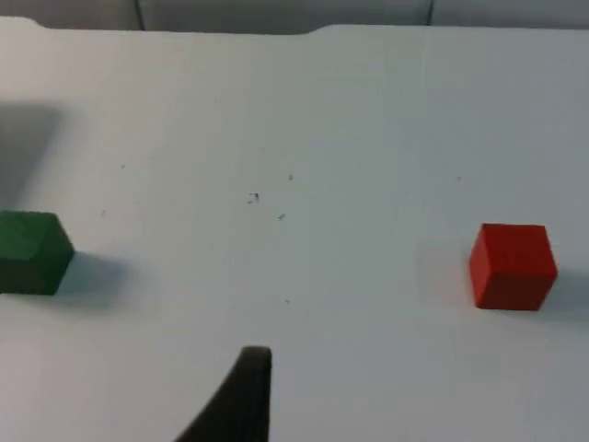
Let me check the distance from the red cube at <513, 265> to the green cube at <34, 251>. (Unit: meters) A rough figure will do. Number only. 0.36
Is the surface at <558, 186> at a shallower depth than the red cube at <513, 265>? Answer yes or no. No.
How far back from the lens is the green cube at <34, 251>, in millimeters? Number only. 440
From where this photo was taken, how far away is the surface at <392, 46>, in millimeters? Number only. 710
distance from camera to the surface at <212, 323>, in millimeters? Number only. 450
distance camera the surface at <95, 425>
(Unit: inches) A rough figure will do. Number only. 16
